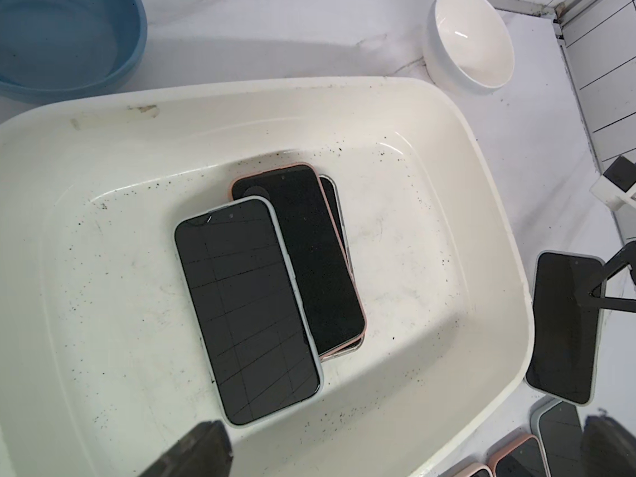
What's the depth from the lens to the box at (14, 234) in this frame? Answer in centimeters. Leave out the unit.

25.2

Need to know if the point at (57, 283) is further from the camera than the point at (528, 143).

no

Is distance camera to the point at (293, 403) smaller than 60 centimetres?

yes

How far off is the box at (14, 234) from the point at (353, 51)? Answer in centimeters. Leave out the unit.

31.9

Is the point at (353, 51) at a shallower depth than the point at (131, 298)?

no

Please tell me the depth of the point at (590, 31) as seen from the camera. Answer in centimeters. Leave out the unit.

56.9

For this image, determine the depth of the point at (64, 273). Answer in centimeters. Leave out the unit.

28.5

